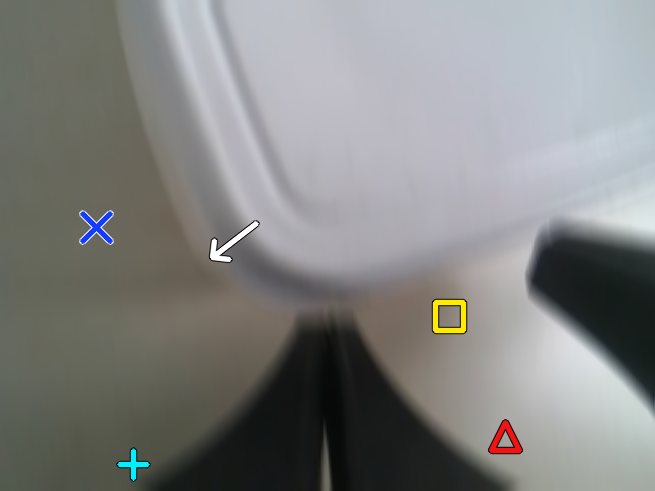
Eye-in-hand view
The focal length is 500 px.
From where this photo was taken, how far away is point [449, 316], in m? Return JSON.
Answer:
{"result_m": 0.189}
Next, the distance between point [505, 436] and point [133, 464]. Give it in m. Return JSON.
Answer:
{"result_m": 0.131}
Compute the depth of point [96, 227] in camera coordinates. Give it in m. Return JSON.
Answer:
{"result_m": 0.144}
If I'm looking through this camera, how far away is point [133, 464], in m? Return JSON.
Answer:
{"result_m": 0.138}
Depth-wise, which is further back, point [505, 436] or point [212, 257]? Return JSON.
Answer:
{"result": "point [505, 436]"}
